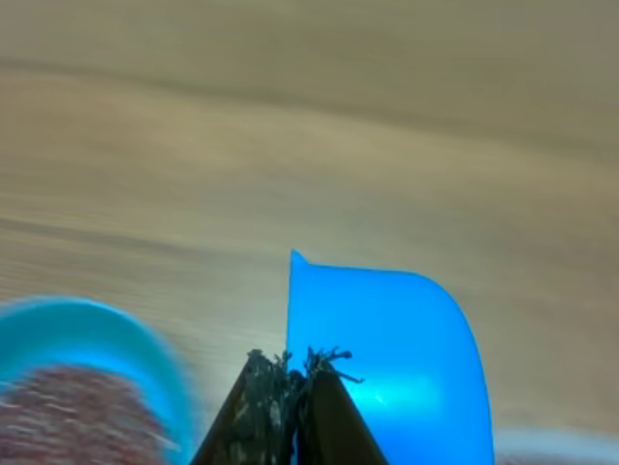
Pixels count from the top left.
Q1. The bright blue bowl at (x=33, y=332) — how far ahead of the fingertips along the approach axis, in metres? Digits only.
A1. 0.191

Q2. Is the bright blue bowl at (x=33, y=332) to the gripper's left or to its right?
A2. left

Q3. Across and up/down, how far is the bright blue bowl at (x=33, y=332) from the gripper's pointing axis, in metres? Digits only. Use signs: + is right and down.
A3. -0.164, 0.148

